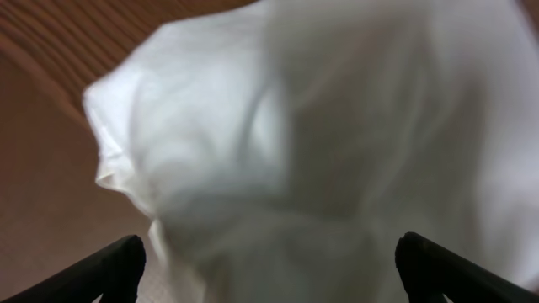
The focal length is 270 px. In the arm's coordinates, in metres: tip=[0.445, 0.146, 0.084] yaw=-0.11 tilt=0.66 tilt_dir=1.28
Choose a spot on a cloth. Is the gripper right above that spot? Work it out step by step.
Cloth: at (315, 125)
Spot straight below the gripper: (251, 228)
Error right in the image ≈ 0.041 m
Error up in the image ≈ 0.068 m
Image right, in the arm's axes = (cos(yaw), sin(yaw)) = (cos(-0.11), sin(-0.11)) = (0.994, -0.110)
Image up, in the arm's axes = (-sin(yaw), cos(yaw)) = (0.110, 0.994)
Move = error right × image right + error up × image up = 0.041 × (0.994, -0.110) + 0.068 × (0.110, 0.994) = (0.048, 0.063) m
New position = tip + move = (0.445, 0.146) + (0.048, 0.063) = (0.493, 0.209) m
Length of the move = √(0.048² + 0.063²) = 0.079 m
Lined up (within 0.02 m)? 0.079 ≥ 0.02, so no
